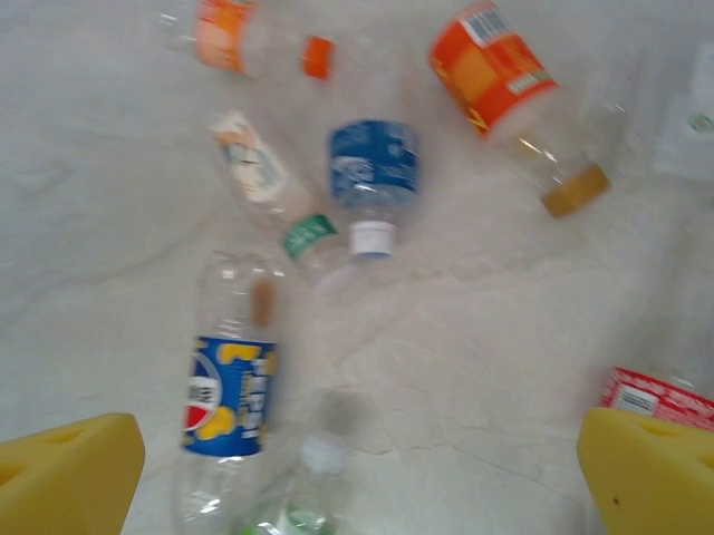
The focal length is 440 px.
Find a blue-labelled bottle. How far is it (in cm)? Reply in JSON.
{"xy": [216, 476], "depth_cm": 34.2}
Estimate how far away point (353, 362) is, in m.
0.33
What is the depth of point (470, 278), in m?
0.32
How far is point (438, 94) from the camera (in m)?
0.35
